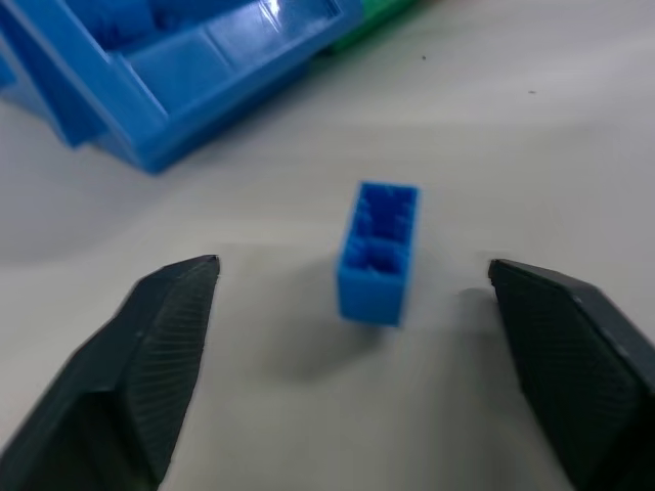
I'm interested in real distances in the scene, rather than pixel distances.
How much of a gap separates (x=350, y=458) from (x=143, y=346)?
5.0 centimetres

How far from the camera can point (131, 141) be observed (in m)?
0.127

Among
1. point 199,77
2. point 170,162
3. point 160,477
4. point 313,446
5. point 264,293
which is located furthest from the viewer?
point 170,162

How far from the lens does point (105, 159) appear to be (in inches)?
7.09

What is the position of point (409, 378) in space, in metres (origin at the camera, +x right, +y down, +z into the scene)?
(0.020, 0.032, 0.096)

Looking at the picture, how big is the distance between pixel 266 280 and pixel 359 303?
3.3 centimetres

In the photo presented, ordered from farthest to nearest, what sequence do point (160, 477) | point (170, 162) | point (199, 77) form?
point (170, 162) → point (199, 77) → point (160, 477)

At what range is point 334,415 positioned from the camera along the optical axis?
0.092 m

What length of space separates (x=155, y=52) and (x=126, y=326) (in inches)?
4.17

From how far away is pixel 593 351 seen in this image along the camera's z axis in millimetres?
63

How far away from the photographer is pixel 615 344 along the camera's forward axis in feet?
0.199

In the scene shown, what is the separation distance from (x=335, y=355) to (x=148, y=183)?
0.368 ft

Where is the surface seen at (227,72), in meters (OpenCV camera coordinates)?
(-0.037, -0.064, 0.147)

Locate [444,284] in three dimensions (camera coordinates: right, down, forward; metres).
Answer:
(0.033, 0.011, 0.114)

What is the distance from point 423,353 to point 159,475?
0.063 m

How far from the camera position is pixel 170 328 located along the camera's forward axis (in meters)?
0.070

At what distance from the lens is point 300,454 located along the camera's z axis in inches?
3.35

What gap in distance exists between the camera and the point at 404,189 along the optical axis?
11.1 cm

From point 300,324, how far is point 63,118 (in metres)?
0.122

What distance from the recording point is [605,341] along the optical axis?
62mm

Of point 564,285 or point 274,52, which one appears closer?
point 564,285

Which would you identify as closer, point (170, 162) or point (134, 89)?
point (134, 89)

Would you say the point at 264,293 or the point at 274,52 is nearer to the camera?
the point at 264,293
